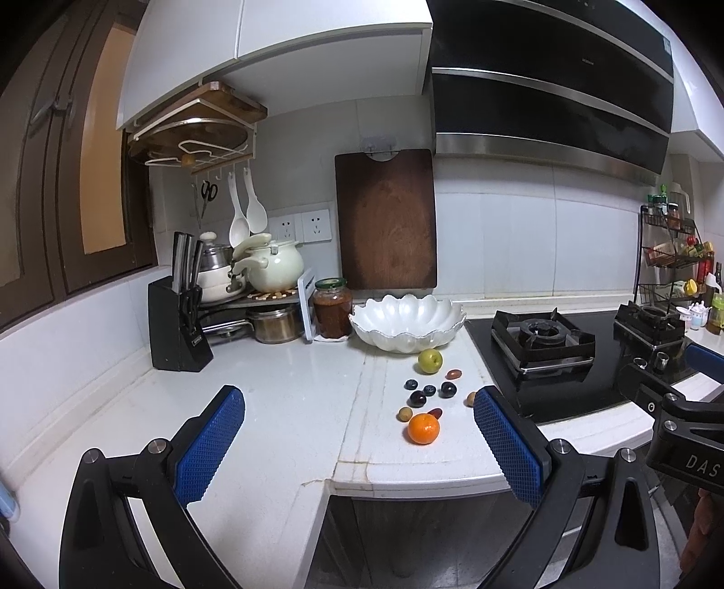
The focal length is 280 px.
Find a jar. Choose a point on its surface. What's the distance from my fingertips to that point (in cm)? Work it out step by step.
Where the fingertips would meet: pixel (358, 380), depth: about 13.1 cm
Jar: pixel (333, 297), depth: about 68.6 cm
Forward = object depth - fingertip depth = 68.6 - 13.1 = 55.5 cm
Right of the fingertips: about -6.3 cm
Down from the fingertips: about -6.0 cm
Total distance = sqrt(forward^2 + right^2 + down^2) = sqrt(55.5^2 + (-6.3)^2 + (-6.0)^2) = 56.2 cm
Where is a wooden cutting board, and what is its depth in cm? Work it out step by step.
Pixel: (385, 201)
Edge pixels: (338, 223), (435, 218)
Apparent size = sqrt((435 - 338)^2 + (223 - 218)^2) = 97 px
Physical size: about 26.4 cm
Distance from the camera = focal length * physical size / apparent size = 280 * 26.4 / 97 = 76.2 cm
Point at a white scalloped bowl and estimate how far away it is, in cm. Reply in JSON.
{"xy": [408, 324], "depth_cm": 75.5}
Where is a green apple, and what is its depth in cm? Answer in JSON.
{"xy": [431, 359], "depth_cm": 50.7}
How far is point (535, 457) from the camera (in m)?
0.062
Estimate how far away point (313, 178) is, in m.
0.738
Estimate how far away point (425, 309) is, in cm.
77.1
